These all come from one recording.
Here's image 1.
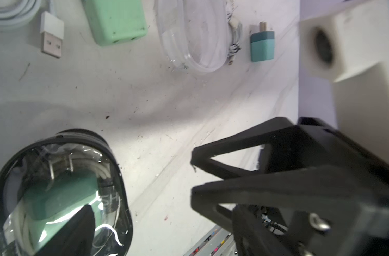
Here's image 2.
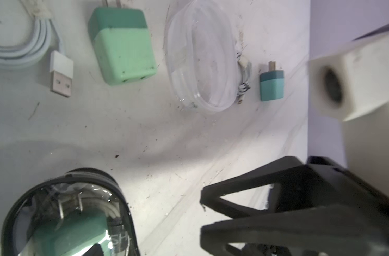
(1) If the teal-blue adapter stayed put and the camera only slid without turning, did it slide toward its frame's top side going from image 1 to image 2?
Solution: yes
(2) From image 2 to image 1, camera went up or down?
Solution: down
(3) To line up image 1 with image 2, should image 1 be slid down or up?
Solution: down
